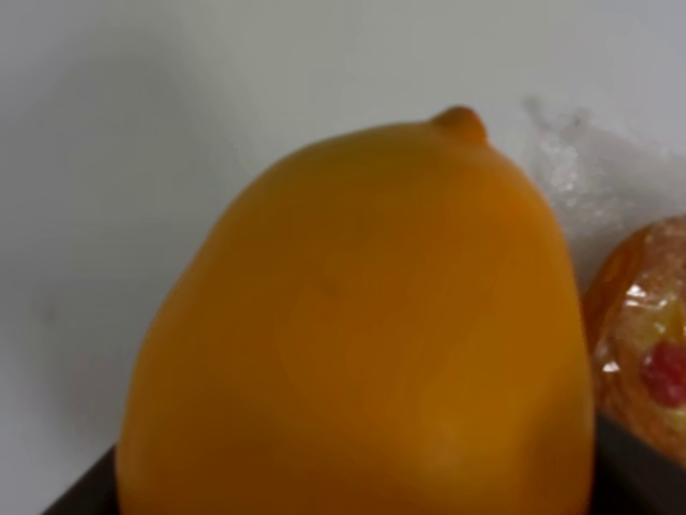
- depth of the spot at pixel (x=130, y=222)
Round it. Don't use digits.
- twenty centimetres
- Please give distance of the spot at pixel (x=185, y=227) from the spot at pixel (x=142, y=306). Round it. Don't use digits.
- three centimetres
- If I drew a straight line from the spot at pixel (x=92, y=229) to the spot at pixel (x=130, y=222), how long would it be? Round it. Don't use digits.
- one centimetre
